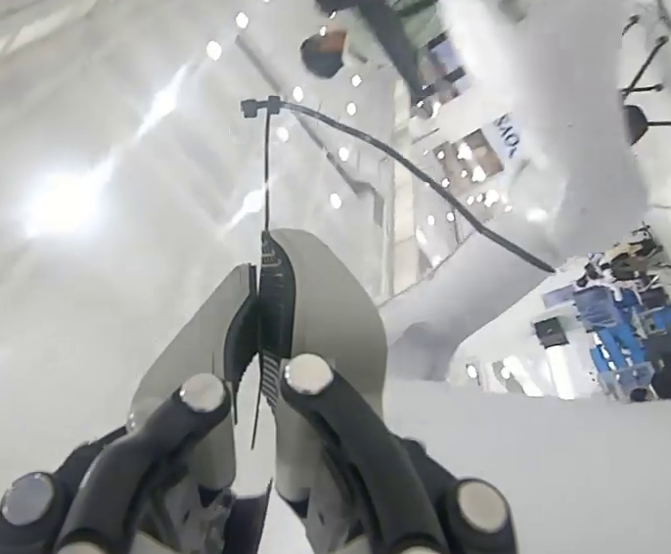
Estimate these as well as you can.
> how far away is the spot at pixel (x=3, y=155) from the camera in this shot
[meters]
Approximately 4.011 m
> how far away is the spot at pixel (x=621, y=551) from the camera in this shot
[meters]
Approximately 0.332 m
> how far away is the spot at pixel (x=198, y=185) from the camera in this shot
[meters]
Approximately 5.314 m
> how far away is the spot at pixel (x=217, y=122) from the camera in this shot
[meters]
Approximately 5.652 m
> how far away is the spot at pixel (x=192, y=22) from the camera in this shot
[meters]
Approximately 5.721 m
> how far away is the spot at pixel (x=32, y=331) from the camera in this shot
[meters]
Approximately 3.919 m
